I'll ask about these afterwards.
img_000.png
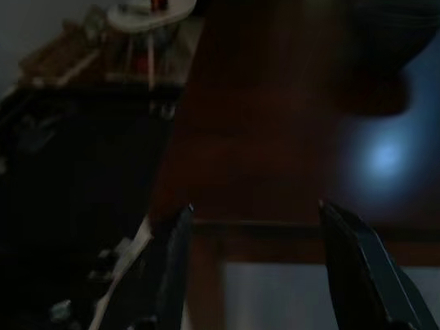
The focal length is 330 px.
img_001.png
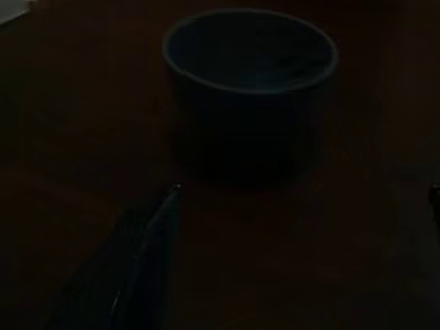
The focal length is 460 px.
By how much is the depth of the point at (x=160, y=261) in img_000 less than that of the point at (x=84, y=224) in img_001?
14.2cm
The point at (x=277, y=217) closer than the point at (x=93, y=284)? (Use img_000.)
yes
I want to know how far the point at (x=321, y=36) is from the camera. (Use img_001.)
~23.6cm
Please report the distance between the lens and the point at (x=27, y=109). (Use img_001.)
~29.3cm
